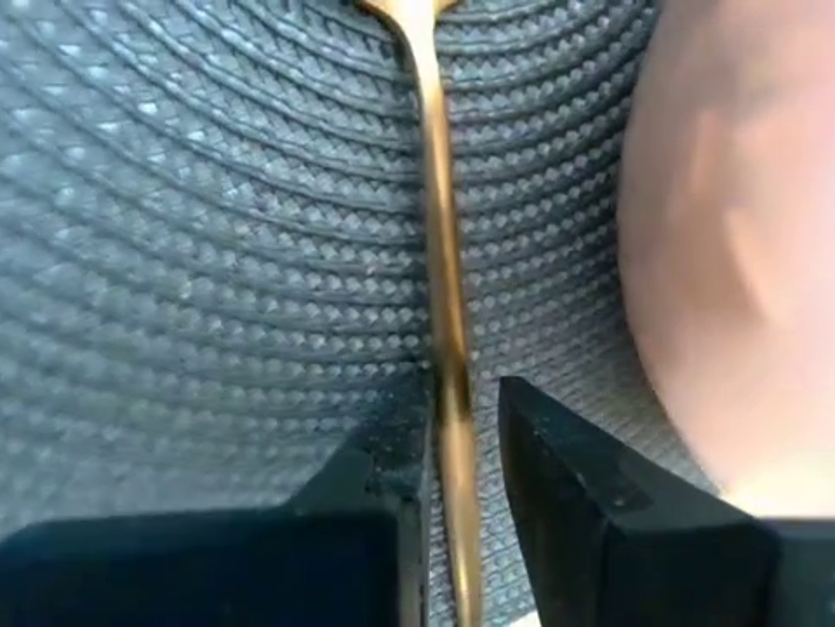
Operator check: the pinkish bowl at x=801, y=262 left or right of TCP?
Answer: Going by the photo, right.
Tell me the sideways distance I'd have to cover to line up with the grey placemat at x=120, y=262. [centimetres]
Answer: Roughly 5 centimetres to the left for the grey placemat at x=120, y=262.
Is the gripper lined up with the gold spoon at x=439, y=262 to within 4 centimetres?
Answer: Yep
